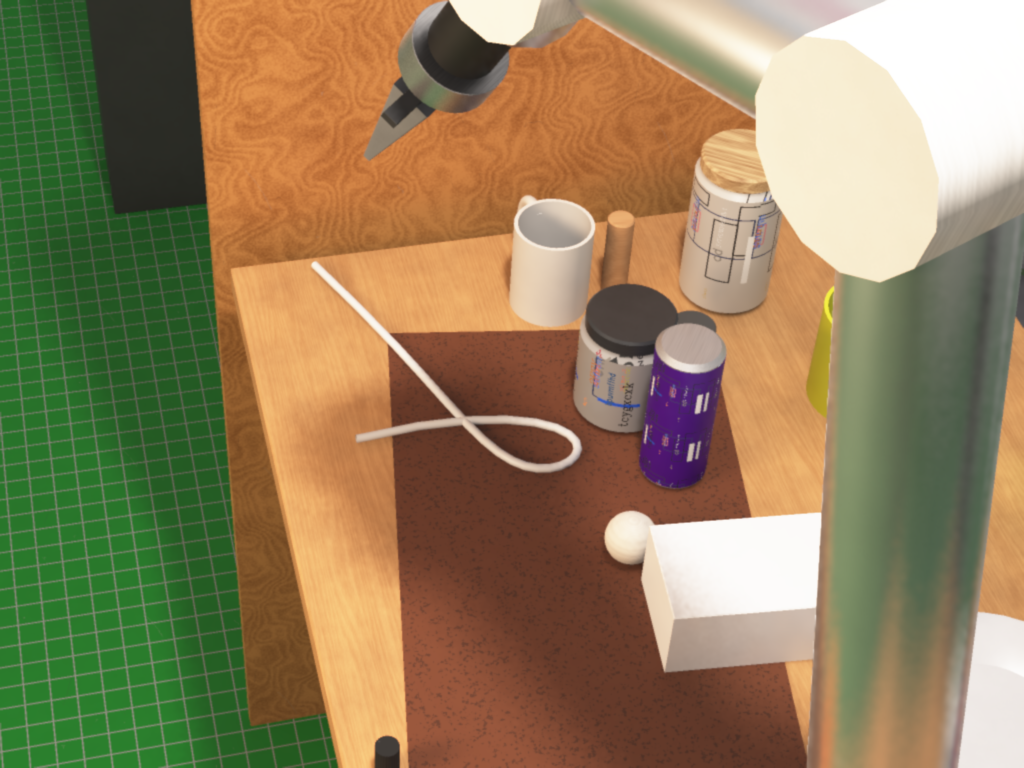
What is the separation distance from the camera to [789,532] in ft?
4.459

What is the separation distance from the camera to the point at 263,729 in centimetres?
217.0

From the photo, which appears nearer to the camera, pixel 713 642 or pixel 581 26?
pixel 713 642

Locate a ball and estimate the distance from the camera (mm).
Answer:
[628, 537], 1384 mm

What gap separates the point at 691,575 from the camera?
4.348ft

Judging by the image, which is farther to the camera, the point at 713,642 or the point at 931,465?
the point at 713,642

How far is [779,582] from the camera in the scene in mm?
1325

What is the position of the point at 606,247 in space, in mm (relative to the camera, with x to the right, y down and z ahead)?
(80, -116, 1595)

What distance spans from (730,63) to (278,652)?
1.402 m

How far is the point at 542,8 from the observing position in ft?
2.949

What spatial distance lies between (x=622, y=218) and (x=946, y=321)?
0.812 metres

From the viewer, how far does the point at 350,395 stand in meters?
1.526

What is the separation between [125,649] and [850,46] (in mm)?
1701

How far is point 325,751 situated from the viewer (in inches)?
84.76

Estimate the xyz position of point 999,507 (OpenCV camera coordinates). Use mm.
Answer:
(383, 97, 1473)

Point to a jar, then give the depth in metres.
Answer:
(729, 226), 1.547 metres

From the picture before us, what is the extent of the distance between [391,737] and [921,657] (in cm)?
47.0

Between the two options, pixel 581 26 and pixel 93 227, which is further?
pixel 93 227

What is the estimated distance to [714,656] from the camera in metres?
1.334
